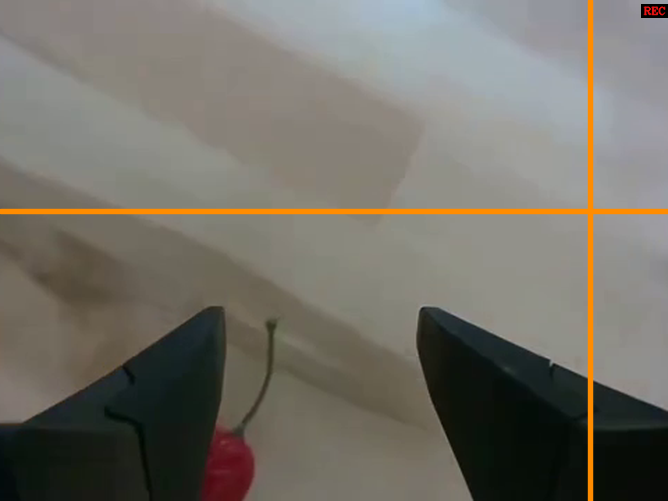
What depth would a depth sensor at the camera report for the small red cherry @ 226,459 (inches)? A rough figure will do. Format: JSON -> {"answer_in": 5}
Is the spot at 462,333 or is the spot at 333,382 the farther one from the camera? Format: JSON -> {"answer": "spot at 333,382"}
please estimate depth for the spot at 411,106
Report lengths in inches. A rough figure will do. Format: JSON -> {"answer_in": 7}
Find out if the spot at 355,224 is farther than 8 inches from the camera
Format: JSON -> {"answer": false}
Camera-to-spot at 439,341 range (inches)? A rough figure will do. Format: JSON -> {"answer_in": 4}
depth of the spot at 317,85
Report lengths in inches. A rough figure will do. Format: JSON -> {"answer_in": 6}
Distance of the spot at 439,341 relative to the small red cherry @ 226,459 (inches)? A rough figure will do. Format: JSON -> {"answer_in": 3}
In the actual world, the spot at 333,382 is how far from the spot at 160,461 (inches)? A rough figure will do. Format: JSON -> {"answer_in": 3}
